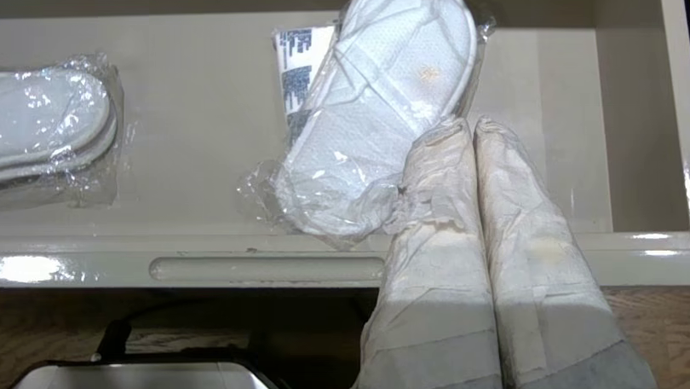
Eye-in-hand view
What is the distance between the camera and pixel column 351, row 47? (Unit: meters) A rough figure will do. 0.42
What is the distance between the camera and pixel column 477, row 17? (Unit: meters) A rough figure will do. 0.50
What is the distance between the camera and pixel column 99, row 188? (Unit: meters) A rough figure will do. 0.53
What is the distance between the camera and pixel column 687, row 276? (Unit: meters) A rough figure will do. 0.28
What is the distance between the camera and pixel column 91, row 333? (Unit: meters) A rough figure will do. 0.93
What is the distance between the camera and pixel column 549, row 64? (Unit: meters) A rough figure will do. 0.48
